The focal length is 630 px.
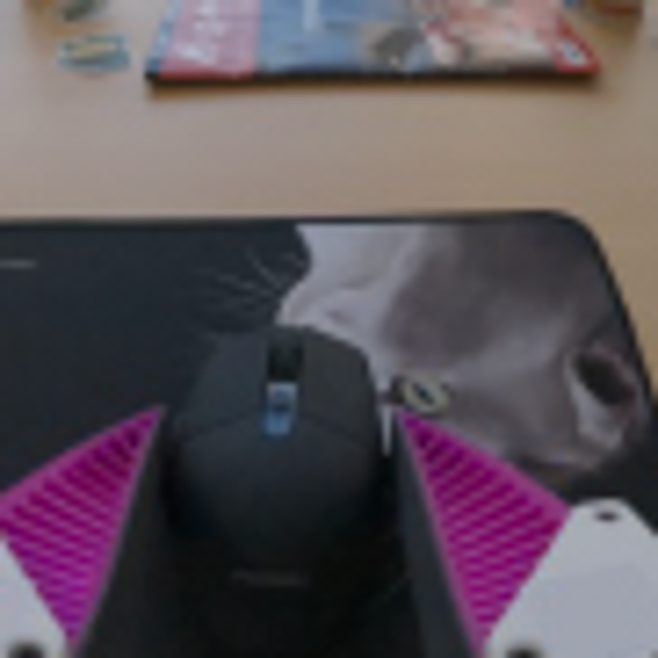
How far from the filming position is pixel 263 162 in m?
0.302

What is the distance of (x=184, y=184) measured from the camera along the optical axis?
29.2 cm

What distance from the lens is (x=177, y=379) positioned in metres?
0.231

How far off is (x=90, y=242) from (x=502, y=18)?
0.305 meters

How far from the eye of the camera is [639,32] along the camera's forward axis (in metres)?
0.391

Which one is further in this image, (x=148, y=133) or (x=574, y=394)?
(x=148, y=133)

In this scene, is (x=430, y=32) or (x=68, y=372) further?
(x=430, y=32)

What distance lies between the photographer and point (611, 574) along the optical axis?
3.62 inches

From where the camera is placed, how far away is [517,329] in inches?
9.69

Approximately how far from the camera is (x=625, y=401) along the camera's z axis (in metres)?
0.226

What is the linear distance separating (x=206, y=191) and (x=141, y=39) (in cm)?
16.2

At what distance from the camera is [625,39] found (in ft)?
1.258

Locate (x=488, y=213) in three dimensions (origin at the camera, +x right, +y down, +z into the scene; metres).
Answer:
(0.073, -0.050, 0.281)

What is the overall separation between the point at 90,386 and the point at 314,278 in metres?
0.099

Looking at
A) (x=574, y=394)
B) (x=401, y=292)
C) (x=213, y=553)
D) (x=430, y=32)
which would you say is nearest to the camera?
(x=213, y=553)

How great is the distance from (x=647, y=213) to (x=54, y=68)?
359 millimetres

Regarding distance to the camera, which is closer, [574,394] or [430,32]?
[574,394]

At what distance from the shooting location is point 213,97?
33.3 cm

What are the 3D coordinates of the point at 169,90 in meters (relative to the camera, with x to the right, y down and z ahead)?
(-0.092, -0.135, 0.338)

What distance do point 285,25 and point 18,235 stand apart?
0.218 metres

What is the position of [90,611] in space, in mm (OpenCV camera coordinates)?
(-34, 45, 85)

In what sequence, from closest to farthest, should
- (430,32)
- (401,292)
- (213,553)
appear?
(213,553), (401,292), (430,32)

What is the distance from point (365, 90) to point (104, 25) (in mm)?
198
